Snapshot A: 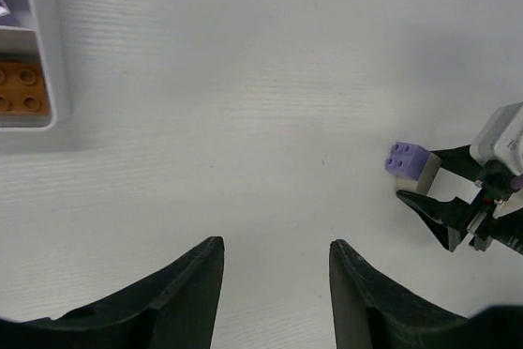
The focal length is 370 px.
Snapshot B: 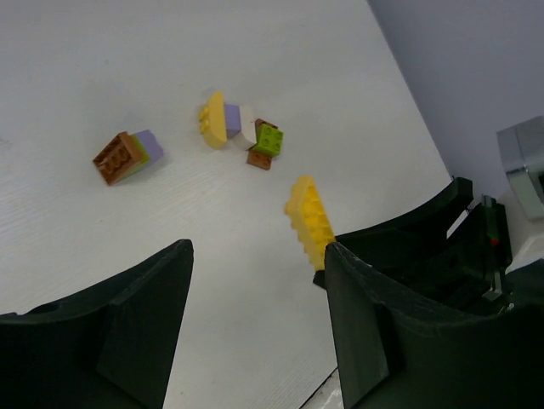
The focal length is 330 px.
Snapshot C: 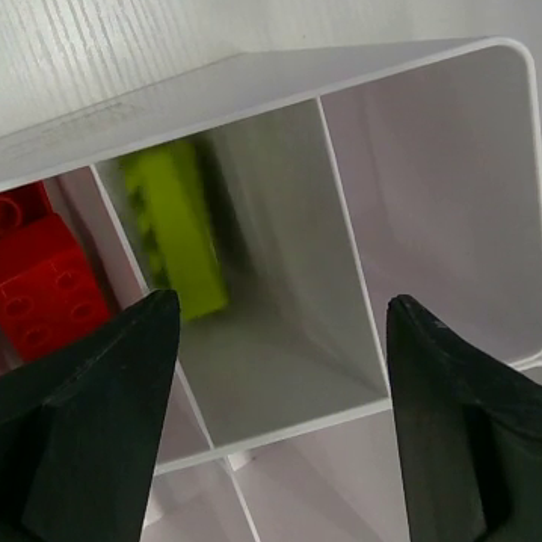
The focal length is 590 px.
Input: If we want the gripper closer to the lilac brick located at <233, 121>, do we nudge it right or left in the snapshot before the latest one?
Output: Left.
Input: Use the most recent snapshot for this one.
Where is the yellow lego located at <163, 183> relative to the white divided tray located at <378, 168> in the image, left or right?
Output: Left.
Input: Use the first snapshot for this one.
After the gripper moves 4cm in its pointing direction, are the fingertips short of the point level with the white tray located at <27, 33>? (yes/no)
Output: Yes.
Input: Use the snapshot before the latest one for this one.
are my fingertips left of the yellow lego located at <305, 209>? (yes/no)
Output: Yes.
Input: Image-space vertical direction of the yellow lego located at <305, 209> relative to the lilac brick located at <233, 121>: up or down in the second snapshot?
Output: Down.
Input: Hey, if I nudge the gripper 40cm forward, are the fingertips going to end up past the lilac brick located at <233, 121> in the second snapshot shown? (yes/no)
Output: Yes.
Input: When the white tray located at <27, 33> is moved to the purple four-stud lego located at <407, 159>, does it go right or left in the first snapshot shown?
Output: Right.
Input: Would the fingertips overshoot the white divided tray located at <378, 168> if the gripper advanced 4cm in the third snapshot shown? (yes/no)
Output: No.
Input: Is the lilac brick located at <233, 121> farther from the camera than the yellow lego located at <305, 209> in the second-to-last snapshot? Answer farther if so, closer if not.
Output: Farther.
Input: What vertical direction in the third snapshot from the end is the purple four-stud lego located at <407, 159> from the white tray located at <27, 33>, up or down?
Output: Down.
